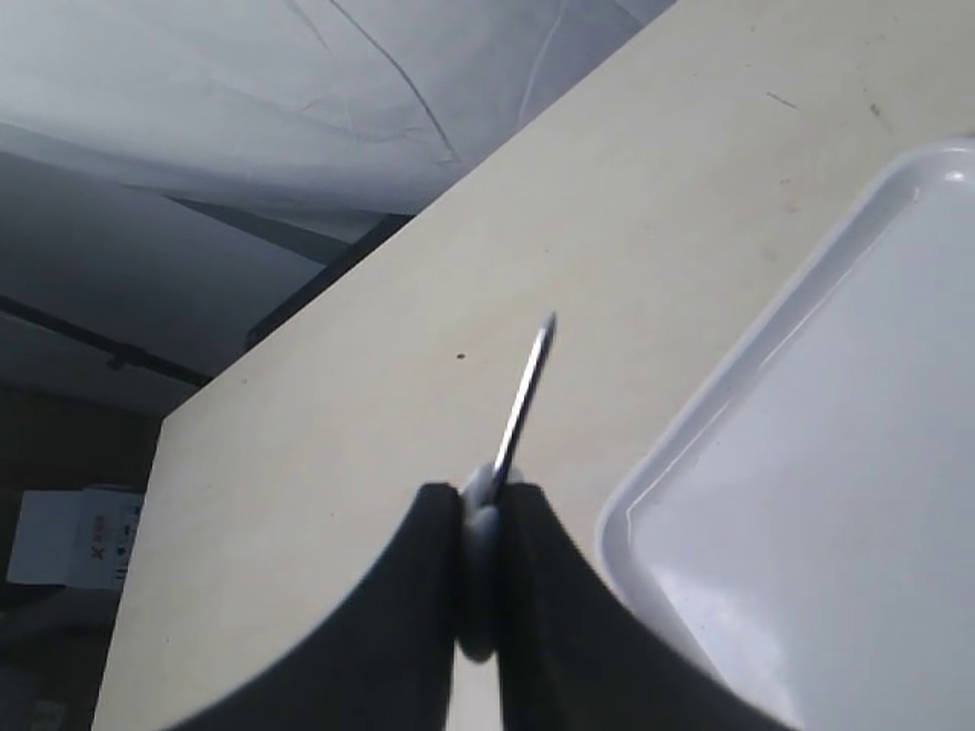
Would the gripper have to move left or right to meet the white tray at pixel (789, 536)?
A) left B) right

B

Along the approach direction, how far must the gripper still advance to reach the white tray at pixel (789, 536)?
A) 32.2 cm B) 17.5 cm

B

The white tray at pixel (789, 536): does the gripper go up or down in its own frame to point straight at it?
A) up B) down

B

